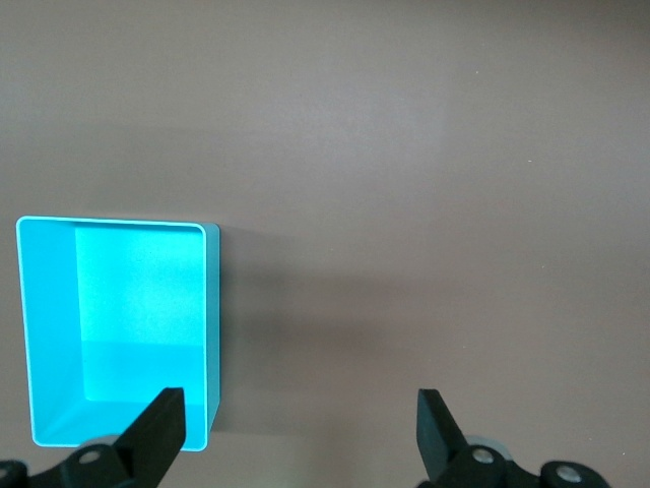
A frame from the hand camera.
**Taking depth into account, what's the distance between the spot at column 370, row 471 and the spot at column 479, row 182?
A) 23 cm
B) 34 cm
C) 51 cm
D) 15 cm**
C) 51 cm

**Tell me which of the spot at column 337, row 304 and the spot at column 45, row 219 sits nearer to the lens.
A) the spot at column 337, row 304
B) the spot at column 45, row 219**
B) the spot at column 45, row 219

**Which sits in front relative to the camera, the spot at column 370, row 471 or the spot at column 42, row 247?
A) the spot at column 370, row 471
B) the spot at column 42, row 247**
B) the spot at column 42, row 247

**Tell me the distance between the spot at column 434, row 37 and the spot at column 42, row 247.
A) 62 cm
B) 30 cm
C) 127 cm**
A) 62 cm

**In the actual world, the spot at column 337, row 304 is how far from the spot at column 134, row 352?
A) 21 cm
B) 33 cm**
B) 33 cm

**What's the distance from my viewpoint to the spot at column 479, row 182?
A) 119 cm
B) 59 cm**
B) 59 cm

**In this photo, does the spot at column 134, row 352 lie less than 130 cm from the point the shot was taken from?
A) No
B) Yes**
B) Yes

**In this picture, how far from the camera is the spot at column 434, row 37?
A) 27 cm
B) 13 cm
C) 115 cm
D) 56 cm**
D) 56 cm

